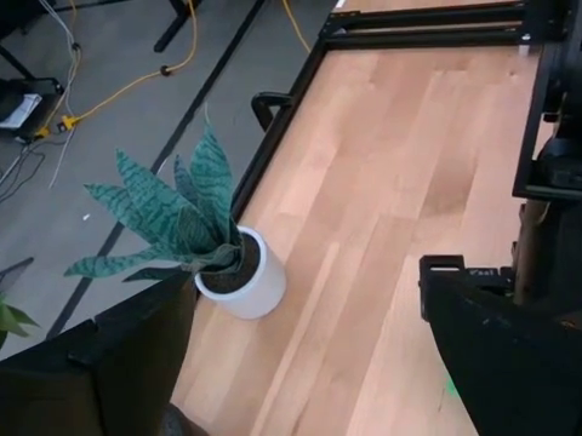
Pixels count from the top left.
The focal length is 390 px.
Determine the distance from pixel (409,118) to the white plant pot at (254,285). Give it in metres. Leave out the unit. 0.340
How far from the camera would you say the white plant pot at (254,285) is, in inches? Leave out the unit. 17.1
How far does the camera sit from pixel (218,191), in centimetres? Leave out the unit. 37.9
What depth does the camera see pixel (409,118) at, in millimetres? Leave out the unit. 583
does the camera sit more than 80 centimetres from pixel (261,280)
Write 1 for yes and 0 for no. 0
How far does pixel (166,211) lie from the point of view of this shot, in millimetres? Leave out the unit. 382
